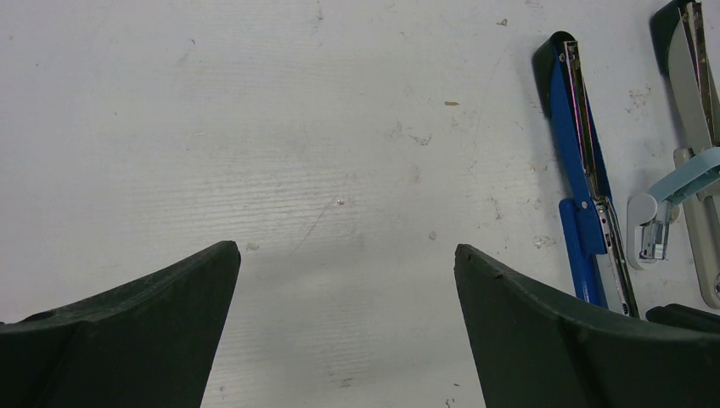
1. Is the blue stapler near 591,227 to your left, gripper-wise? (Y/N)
N
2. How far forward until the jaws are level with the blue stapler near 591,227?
about 3.8 inches
